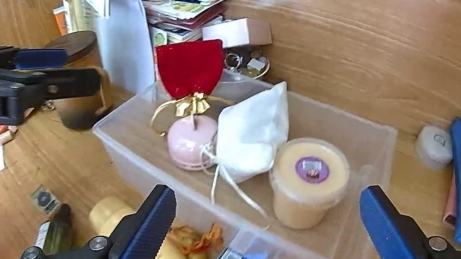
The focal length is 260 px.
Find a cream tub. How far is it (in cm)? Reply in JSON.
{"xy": [308, 178], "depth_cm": 20.5}
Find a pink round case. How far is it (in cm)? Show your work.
Position in the image: (189, 142)
Edges: (189, 170), (193, 115)
Apparent size = √((193 - 189)² + (170 - 115)²) = 55 px
Actual size ≈ 6.0 cm
Distance from the camera = focal length × actual size / apparent size = 260 × 6.0 / 55 = 28.4 cm
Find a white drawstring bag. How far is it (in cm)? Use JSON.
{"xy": [253, 131], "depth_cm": 23.8}
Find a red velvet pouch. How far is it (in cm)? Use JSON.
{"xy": [191, 67], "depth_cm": 28.2}
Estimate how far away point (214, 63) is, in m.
0.292
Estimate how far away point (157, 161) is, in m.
0.281
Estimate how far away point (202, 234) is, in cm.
21.9
